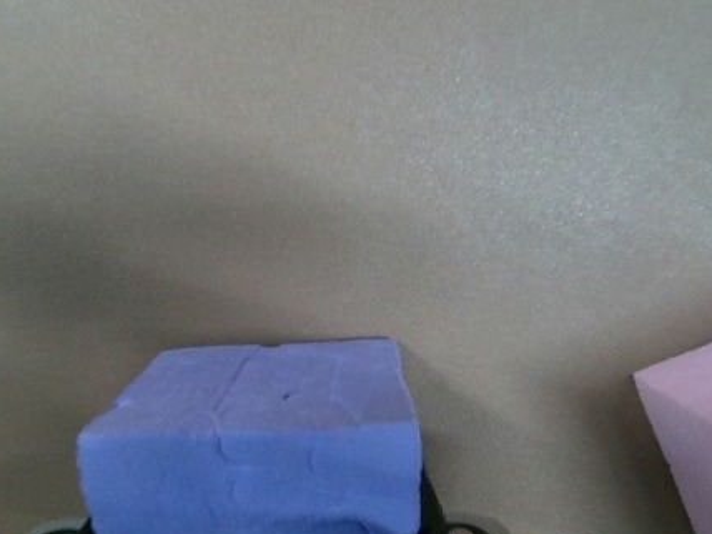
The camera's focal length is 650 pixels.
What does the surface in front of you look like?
Plain, greyish-brown, slightly shiny
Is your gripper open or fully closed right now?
It isn't fully closed, as its fingers are apart with a block between them.
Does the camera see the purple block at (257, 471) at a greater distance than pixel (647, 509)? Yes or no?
no
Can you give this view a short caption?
Blue block and part of a pink one
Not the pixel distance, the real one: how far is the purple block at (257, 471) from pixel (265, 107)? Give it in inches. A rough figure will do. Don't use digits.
three inches
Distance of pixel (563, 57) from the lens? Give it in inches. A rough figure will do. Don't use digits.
six inches
